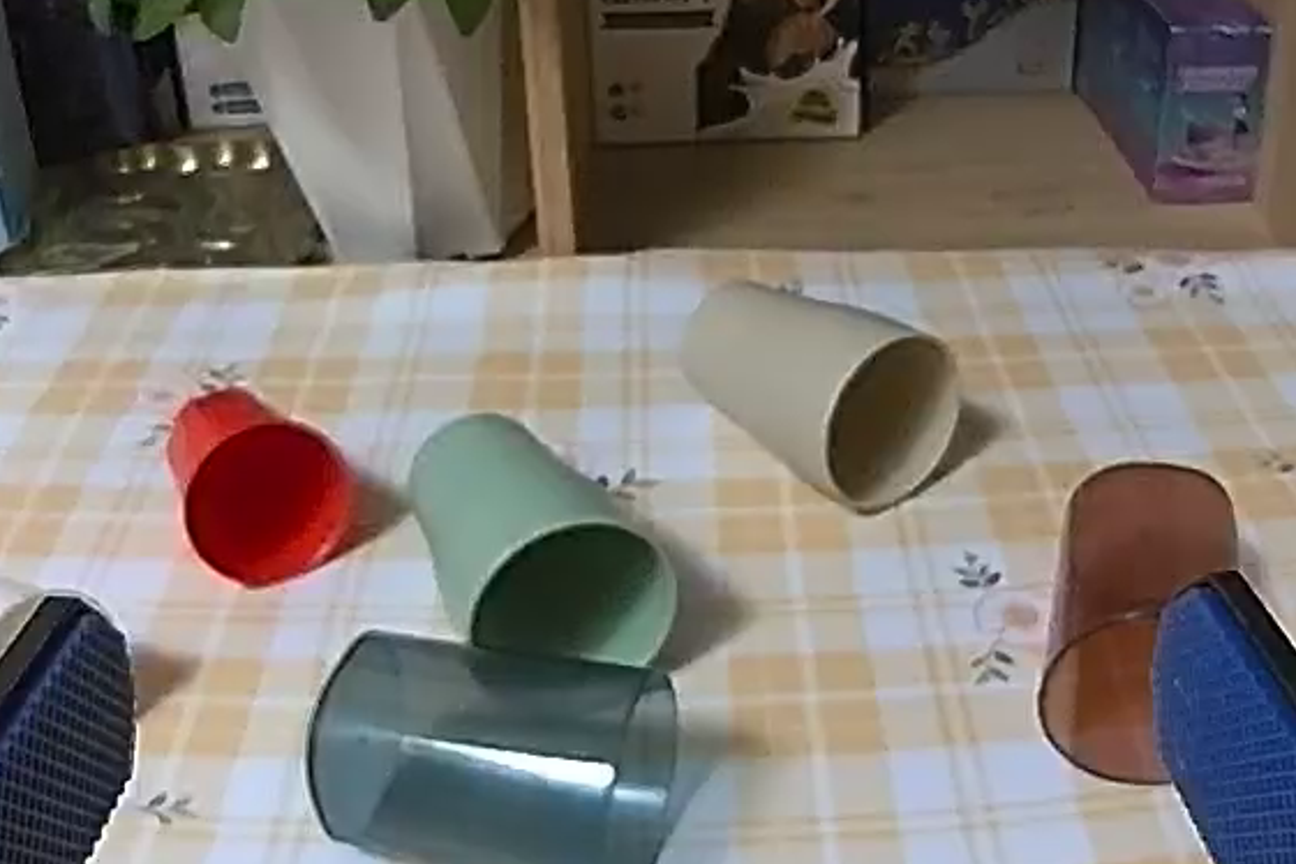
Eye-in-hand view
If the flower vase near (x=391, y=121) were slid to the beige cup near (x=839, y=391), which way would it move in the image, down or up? down
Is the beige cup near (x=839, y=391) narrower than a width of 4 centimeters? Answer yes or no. no
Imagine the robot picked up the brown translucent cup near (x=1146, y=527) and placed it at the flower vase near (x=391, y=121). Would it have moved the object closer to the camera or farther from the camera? farther
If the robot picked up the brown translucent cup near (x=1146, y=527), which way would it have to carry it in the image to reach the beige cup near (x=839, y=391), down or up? up
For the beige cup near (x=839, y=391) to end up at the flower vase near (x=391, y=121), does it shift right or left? left
